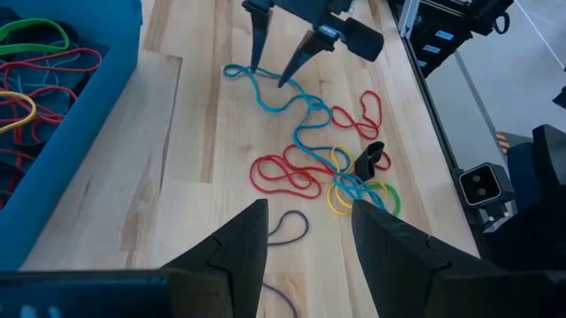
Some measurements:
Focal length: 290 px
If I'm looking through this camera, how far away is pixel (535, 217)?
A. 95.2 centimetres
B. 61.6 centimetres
A.
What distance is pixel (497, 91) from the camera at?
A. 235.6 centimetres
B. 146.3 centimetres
A.
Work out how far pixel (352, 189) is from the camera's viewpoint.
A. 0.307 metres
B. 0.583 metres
A.
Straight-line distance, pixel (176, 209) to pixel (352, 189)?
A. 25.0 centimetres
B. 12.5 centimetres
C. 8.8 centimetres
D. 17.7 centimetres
D.
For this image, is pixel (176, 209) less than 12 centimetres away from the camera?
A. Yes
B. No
B.
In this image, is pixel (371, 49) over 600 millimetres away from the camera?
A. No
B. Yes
A.
